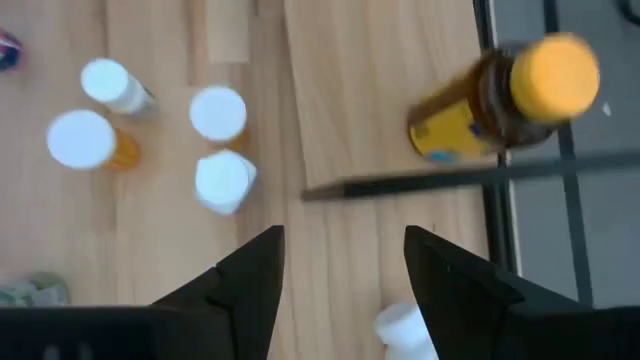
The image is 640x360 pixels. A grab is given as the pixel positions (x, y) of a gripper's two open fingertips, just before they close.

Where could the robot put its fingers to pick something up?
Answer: [[81, 68], [161, 116]]

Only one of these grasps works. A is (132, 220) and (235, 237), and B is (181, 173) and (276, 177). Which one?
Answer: B

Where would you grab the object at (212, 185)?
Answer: [[203, 216], [252, 149]]

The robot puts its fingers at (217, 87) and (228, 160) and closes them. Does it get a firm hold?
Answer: No

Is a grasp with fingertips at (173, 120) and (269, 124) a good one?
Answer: Yes

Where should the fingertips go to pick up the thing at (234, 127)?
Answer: [[188, 137], [257, 109]]

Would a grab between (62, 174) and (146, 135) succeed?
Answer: Yes

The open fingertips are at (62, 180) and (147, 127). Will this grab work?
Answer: Yes

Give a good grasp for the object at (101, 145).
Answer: [[68, 106], [138, 182]]

